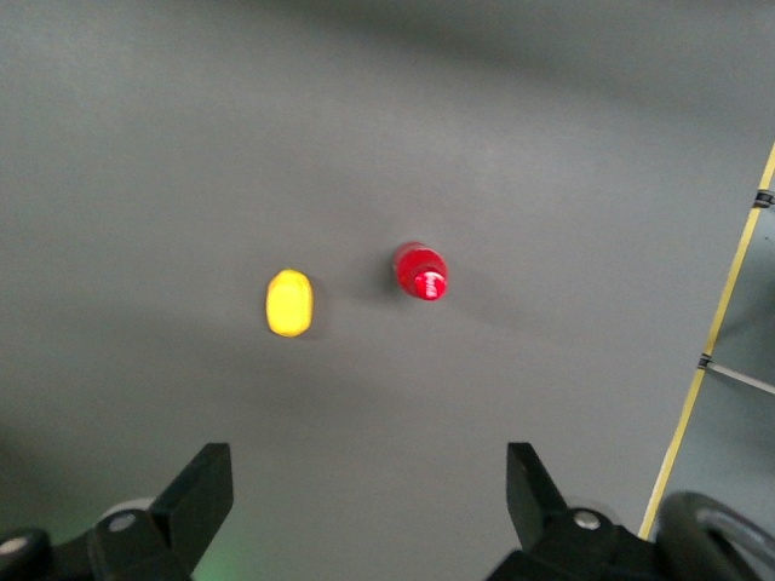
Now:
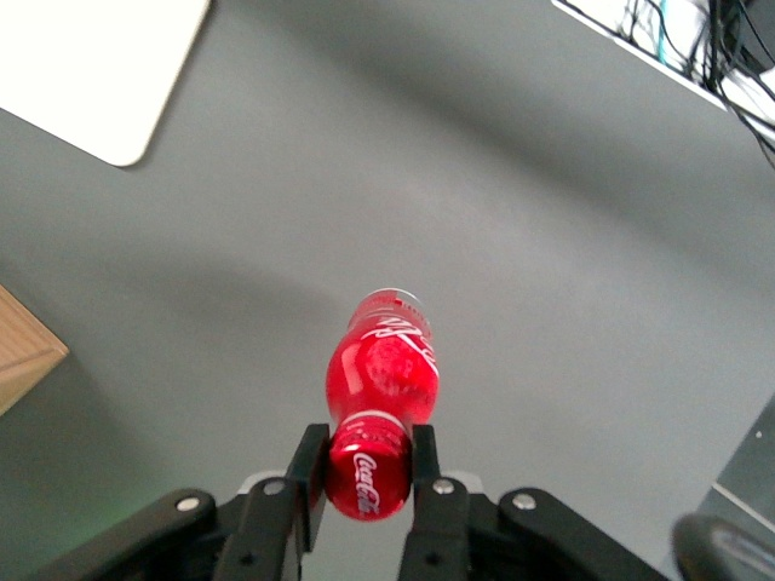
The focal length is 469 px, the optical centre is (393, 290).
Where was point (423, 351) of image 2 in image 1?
moved
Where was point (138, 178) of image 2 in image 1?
out of view
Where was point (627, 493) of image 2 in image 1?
[605, 385]
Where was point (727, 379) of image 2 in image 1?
[683, 225]
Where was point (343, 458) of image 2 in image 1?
moved
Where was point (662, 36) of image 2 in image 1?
out of view
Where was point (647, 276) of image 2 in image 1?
[555, 126]
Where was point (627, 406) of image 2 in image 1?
[576, 284]
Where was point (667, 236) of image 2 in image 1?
[566, 73]
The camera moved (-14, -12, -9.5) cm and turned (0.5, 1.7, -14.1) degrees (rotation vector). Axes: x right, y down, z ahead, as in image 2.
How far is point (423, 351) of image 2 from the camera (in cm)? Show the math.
Match in image 1: it moved, so can't triangulate
Estimated depth ≈ 19.5 cm
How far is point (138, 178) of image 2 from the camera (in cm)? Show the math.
Match in image 1: out of view, so can't triangulate
Estimated depth ≈ 61.1 cm
